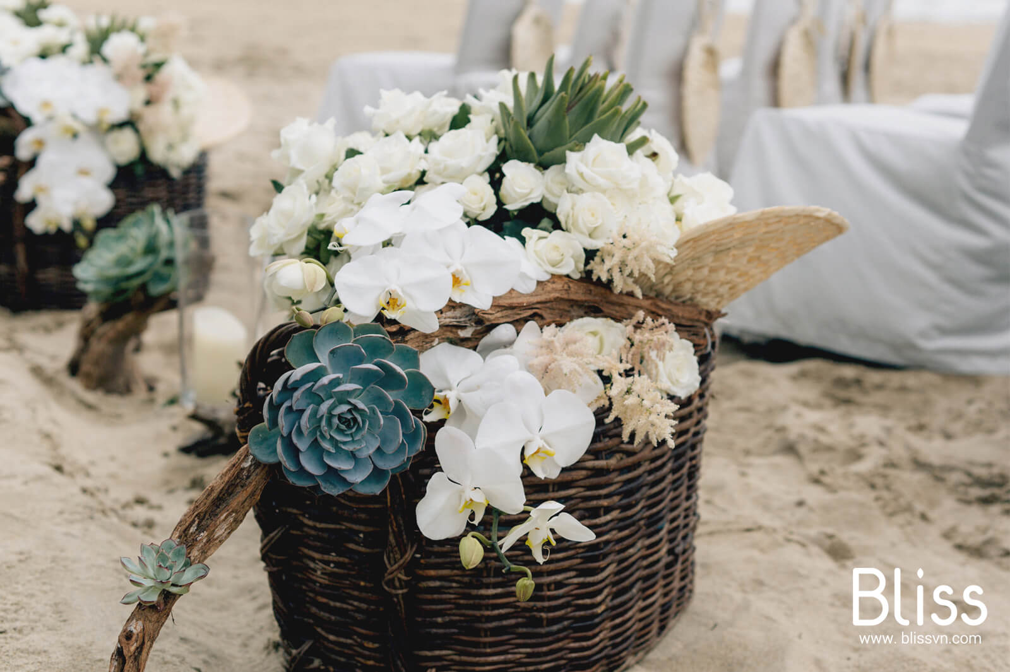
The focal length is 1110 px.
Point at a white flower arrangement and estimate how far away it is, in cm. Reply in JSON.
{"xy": [488, 249], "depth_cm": 83.4}
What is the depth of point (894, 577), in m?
1.177
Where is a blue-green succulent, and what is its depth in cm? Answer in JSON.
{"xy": [343, 411], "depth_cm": 76.3}
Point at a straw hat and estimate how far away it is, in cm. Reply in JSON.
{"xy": [740, 252], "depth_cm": 92.1}
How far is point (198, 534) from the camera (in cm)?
81.0
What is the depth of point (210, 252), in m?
1.370
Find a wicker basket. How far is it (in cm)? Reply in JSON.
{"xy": [478, 614], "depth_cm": 87.9}
